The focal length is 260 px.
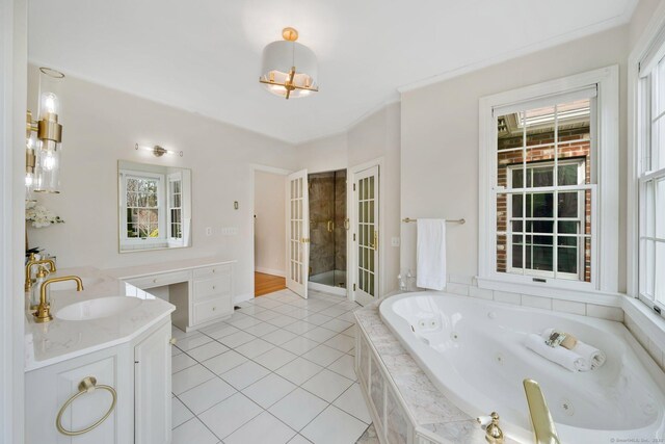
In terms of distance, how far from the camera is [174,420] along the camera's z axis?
1.66m

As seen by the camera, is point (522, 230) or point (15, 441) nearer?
point (15, 441)

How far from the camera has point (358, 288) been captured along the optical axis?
153 inches

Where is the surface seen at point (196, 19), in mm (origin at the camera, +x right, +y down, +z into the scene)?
(-925, -1382, 1778)

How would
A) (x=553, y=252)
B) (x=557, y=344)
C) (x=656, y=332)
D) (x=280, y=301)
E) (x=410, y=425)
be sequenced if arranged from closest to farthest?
(x=410, y=425), (x=656, y=332), (x=557, y=344), (x=553, y=252), (x=280, y=301)

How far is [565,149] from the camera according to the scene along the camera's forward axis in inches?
79.4

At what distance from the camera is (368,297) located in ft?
11.8

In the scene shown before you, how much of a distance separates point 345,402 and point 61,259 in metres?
2.77

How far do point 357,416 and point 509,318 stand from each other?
137 centimetres

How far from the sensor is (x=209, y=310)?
9.97 ft

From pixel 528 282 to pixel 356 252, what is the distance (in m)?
2.15

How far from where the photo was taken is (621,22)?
178 cm

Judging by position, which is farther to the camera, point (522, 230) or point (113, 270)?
point (113, 270)

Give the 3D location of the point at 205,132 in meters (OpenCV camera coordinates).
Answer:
(-1.68, -1.18, 3.44)

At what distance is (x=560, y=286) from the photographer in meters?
1.98

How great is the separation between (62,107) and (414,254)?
3632 mm

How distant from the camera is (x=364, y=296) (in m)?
3.71

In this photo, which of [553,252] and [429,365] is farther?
[553,252]

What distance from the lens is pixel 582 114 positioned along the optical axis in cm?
197

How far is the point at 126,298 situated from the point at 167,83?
2171mm

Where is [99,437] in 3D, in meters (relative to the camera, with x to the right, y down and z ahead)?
(-0.90, 0.83, 1.01)

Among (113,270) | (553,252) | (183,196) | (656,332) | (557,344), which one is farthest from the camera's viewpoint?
(183,196)

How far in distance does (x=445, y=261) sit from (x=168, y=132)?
340 centimetres
